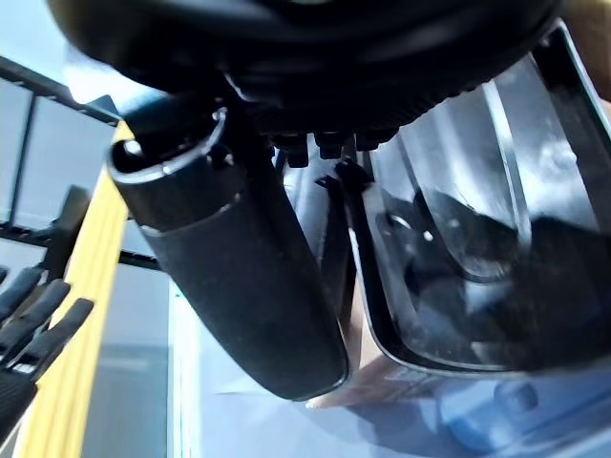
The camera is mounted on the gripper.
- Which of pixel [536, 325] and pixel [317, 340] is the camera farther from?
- Pixel [536, 325]
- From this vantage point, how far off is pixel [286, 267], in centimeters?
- 6.9 cm
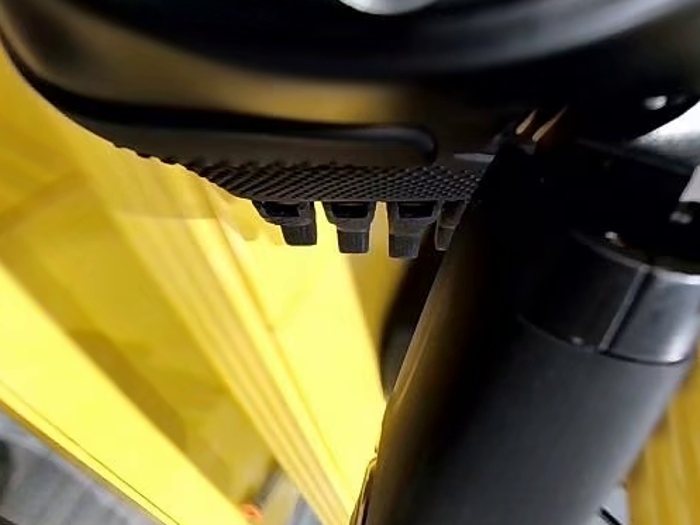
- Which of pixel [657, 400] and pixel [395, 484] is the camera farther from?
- Pixel [395, 484]
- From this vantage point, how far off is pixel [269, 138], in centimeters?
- 7.1 cm
